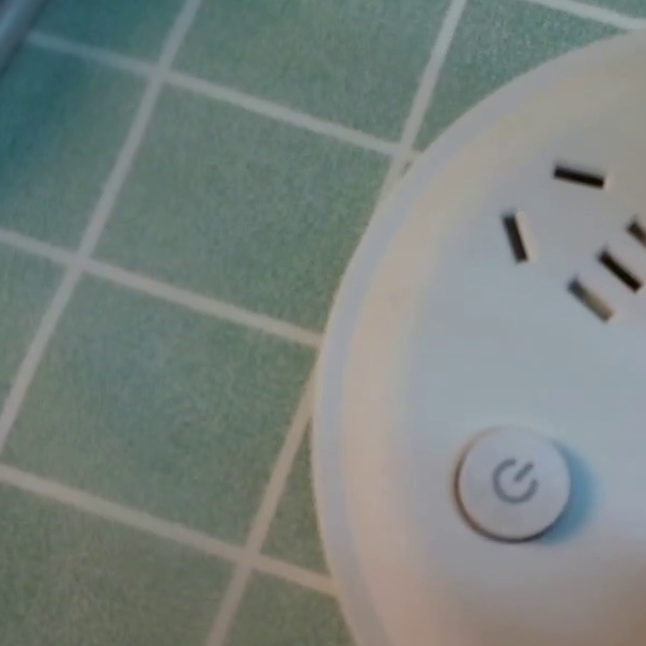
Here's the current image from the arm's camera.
How far does the camera sit from the round power button? Measure in inches.
5.1
To grasp the round power button, what opening width is needed? Measure in inches.
0.6
